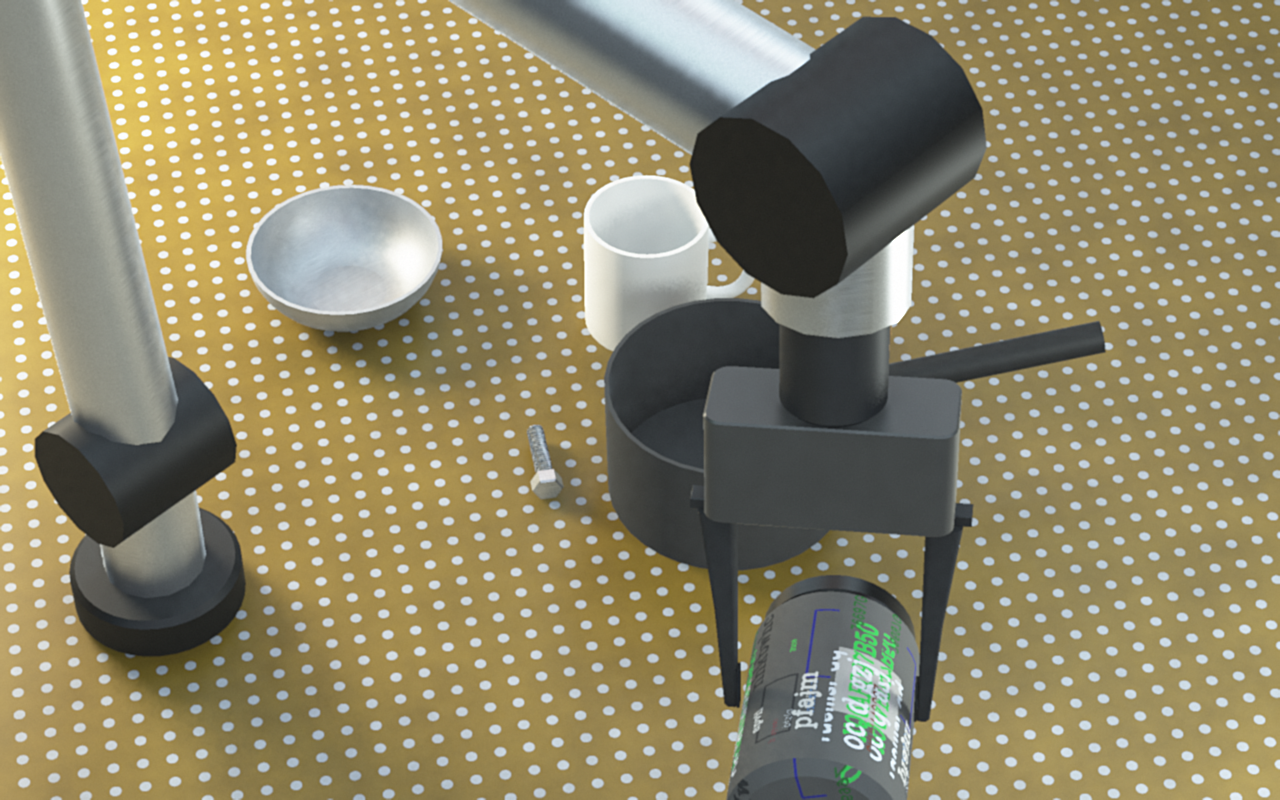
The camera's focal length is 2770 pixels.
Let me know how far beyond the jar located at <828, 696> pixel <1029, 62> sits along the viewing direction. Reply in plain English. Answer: Roughly 1.0 m farther from the camera.
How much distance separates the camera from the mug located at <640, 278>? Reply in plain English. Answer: Its depth is about 1.9 m.
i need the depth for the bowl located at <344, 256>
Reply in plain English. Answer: Around 2.1 m.
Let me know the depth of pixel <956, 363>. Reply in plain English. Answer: The depth is 1.8 m.
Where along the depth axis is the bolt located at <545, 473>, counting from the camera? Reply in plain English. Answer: The bolt located at <545, 473> sits about 1.9 m away.
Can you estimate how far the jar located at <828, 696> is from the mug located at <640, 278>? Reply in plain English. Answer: Roughly 0.7 m in a straight line.
